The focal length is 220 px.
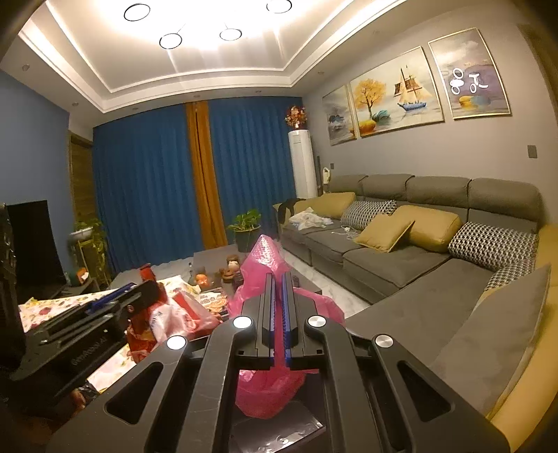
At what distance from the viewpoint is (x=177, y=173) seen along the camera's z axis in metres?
2.919

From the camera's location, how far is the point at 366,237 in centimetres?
161.3

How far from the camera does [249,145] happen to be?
3223 millimetres

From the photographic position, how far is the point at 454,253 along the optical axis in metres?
1.050

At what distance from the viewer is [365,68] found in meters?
1.875

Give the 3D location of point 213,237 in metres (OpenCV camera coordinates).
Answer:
(-0.991, 0.155, 3.219)

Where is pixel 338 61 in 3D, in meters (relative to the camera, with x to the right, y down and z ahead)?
(0.780, -2.122, 2.072)

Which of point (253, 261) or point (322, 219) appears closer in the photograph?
point (253, 261)

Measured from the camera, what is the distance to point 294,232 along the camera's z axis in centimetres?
236.2

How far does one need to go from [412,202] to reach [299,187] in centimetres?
197.3

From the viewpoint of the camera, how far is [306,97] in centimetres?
325.5

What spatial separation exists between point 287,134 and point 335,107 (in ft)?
3.308

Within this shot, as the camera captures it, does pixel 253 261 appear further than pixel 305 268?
No

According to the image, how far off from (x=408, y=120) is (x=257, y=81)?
7.241ft

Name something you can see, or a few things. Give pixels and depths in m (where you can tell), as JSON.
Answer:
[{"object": "long grey sofa", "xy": [401, 258], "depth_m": 1.240}, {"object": "red bag", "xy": [167, 324]}, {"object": "pink plastic bag", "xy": [268, 383], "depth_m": 0.114}]

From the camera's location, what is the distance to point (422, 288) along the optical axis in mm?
849

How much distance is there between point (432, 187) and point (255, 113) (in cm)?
283.6

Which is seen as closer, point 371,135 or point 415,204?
point 415,204
